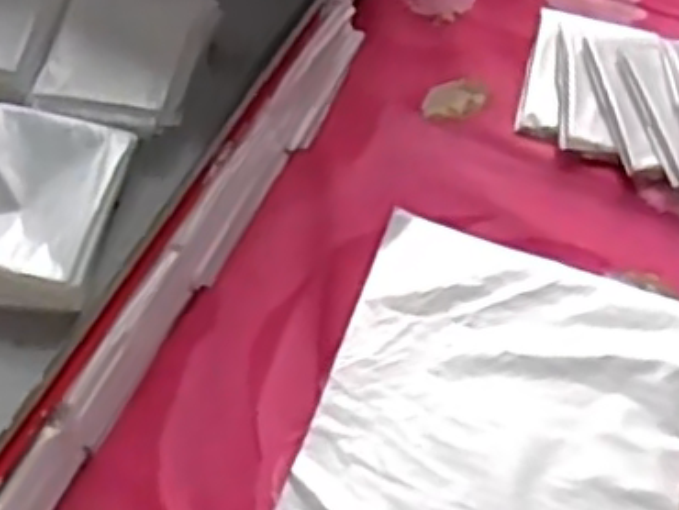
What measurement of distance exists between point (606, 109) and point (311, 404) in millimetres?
212

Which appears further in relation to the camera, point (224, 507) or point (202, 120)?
point (202, 120)

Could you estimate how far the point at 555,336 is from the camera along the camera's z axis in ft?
1.592

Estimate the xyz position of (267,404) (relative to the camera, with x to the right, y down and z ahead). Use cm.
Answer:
(-3.1, 6.4, 46.8)

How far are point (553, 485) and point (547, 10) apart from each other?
262mm

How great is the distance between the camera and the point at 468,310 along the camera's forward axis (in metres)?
0.493

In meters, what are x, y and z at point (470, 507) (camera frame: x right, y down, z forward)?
(0.052, 0.101, 0.444)

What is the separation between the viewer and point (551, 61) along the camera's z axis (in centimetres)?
56.1

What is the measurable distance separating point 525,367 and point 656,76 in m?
0.172

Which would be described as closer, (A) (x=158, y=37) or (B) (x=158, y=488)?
(B) (x=158, y=488)

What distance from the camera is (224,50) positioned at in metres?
0.528

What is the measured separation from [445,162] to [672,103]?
115 mm

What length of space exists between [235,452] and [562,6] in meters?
0.311

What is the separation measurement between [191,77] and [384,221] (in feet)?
0.383

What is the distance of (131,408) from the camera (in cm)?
47.4

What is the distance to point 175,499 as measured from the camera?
450 mm

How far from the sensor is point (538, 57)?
0.566 metres

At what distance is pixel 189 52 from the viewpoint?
1.689 ft

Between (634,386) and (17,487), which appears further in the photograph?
(634,386)

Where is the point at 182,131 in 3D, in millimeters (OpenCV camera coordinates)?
(-73, -58, 499)

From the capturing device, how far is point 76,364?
1.449ft
